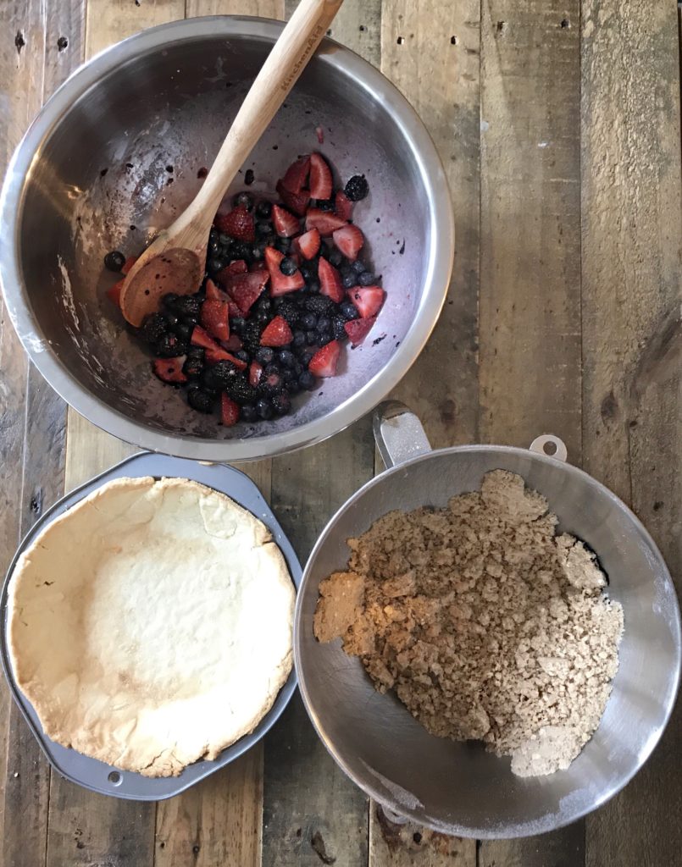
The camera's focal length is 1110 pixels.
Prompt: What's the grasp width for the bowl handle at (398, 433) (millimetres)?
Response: 29 mm

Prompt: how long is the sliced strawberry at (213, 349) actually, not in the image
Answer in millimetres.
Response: 39 mm

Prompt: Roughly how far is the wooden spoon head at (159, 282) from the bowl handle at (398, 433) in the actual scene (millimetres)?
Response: 168 mm

